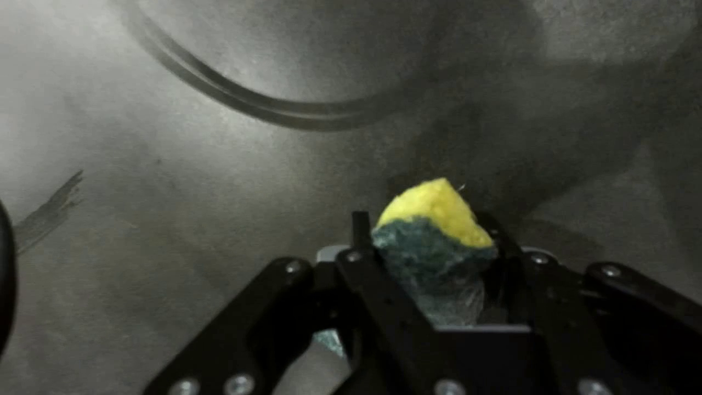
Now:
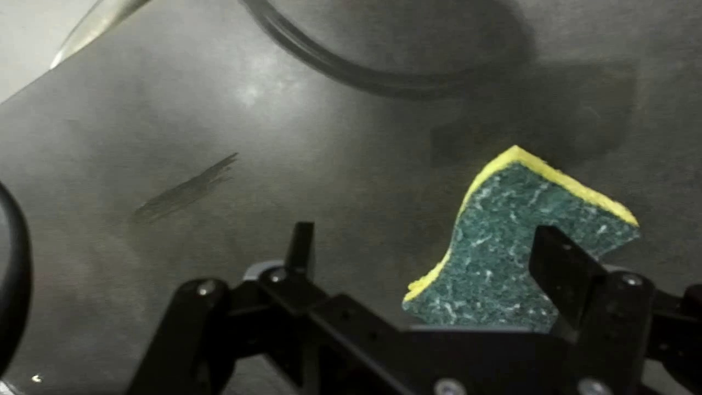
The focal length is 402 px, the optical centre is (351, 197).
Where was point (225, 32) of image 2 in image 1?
[35, 30]
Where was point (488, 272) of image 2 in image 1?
hidden
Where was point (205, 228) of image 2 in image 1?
[70, 262]
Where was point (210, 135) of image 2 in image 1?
[49, 154]
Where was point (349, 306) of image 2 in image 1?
on the gripper
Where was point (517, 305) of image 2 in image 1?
hidden
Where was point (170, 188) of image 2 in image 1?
[21, 220]
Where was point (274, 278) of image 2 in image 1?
on the gripper
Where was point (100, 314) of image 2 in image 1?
out of view
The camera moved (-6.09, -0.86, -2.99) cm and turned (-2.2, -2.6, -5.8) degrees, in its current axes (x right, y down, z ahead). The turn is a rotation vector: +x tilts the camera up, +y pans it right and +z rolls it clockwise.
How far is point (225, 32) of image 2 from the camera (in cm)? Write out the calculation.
Match in image 1: (35, 30)
Lens distortion: small
With the camera's turn undone = (35, 30) rotated by (2.2, 2.6, 5.8) degrees = (77, -12)
Disparity in x = 77 - 225 = -148 px
Pixels from centre = 77 - 351 = -274 px
Depth = (focal length · move right - pixels from centre · move ahead) / disparity = (402 · (-6.09) - (-274) · (-2.99)) / (-148) = (-2448.18 - 819.26) / (-148) = -3267.44 / (-148) = 22.1 cm
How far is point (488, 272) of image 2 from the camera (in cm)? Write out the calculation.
Match in image 1: hidden, so can't triangulate
Depth by eye ≈ 20.9 cm
